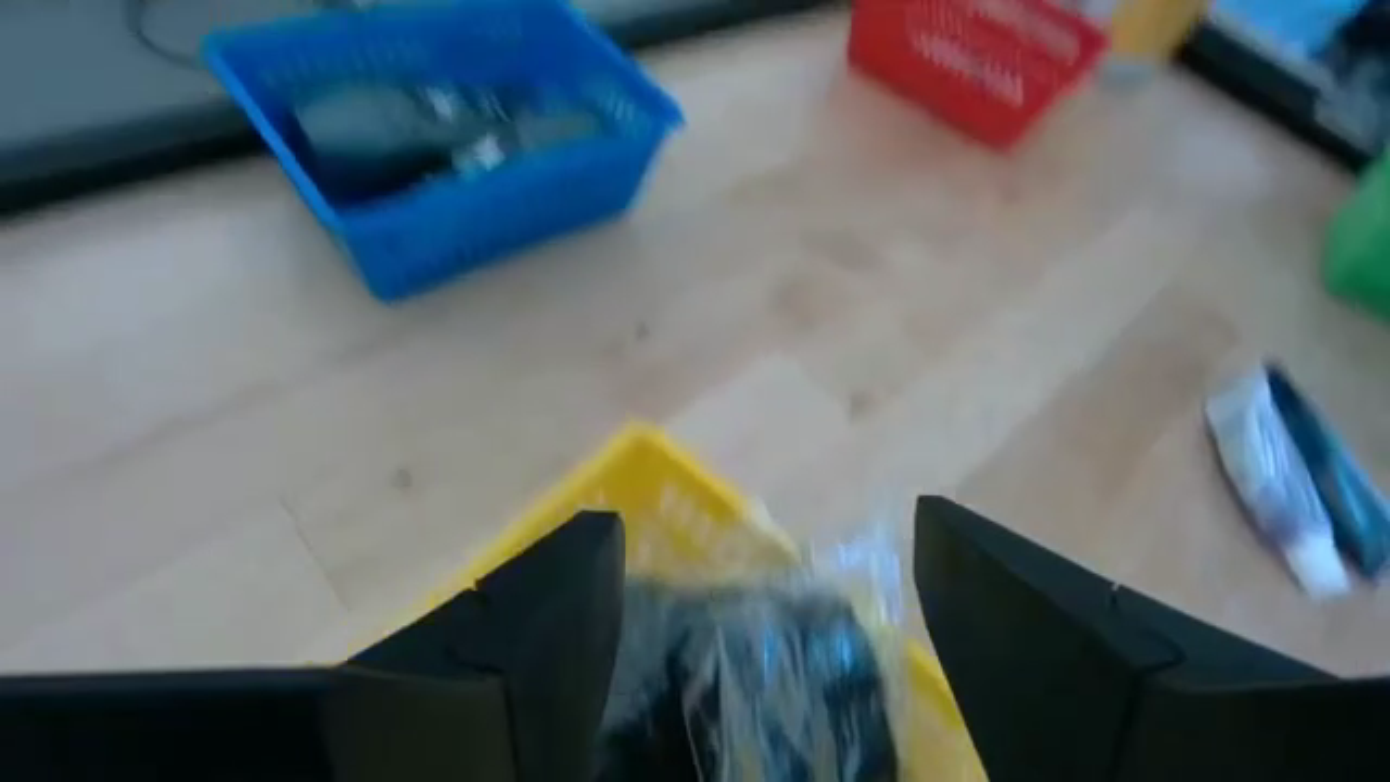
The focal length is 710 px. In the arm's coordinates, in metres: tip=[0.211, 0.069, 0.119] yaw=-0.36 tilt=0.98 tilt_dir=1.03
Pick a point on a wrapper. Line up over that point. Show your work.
Wrapper: pixel (761, 654)
Spot straight below the gripper: (653, 664)
Gap right in the picture ≈ 0.025 m
Gap up in the picture ≈ 0.001 m
Picture right, in the arm's axes = (cos(yaw), sin(yaw)) = (cos(-0.36), sin(-0.36)) = (0.936, -0.352)
Picture up, in the arm's axes = (-sin(yaw), cos(yaw)) = (0.352, 0.936)
Move = gap right · picture right + gap up · picture up = 0.025 · (0.936, -0.352) + 0.001 · (0.352, 0.936) = (0.024, -0.008) m
Goal = tip + move = (0.211, 0.069) + (0.024, -0.008) = (0.235, 0.061) m
Length of the move = √(0.024² + (-0.008)²) = 0.025 m
Lined up to begin with (within 0.02 m)? 0.025 ≥ 0.02, so no
